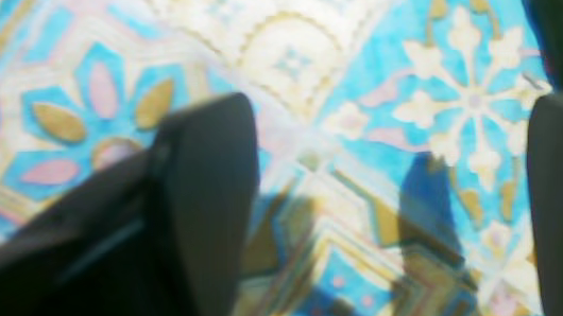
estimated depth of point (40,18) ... 8 inches
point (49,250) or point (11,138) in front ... Point (49,250)
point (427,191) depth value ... 8 inches
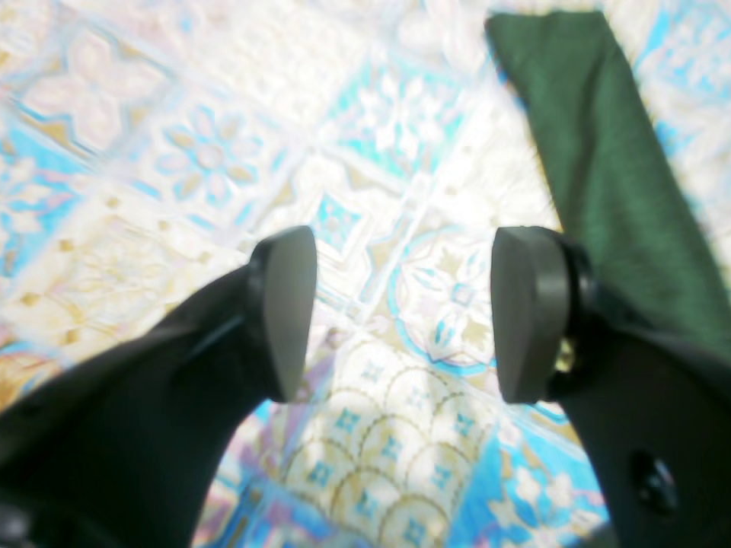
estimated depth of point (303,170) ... 10 inches
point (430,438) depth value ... 8 inches
